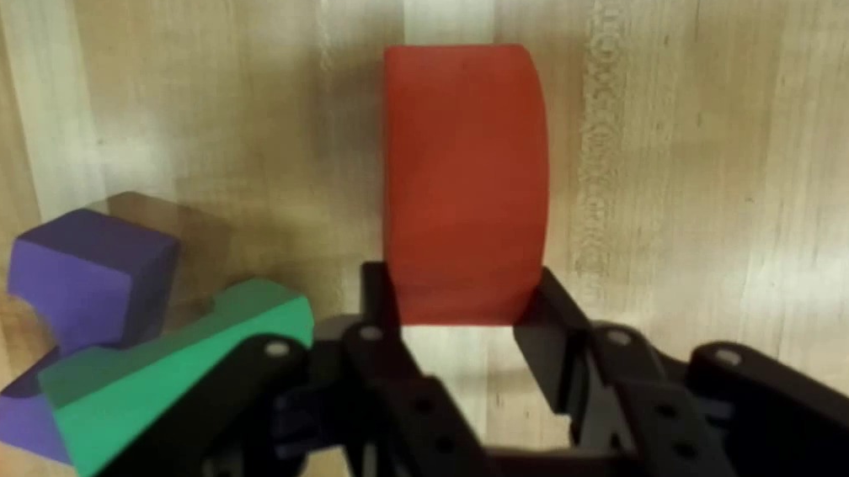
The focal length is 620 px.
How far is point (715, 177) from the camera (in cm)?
18.8
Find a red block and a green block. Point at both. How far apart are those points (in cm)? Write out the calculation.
Red block: at (466, 110), depth ≈ 15.0 cm
Green block: at (109, 388), depth ≈ 15.6 cm
Gap in the image plane ≈ 11.3 cm
Depth gap = 15.6 - 15.0 = 0.6 cm
Straight-line distance = sqrt(gap in the image plane^2 + depth gap^2) = sqrt(11.3^2 + 0.6^2) = 11.3 cm
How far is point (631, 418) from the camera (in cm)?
9.3
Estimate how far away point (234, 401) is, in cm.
10.2
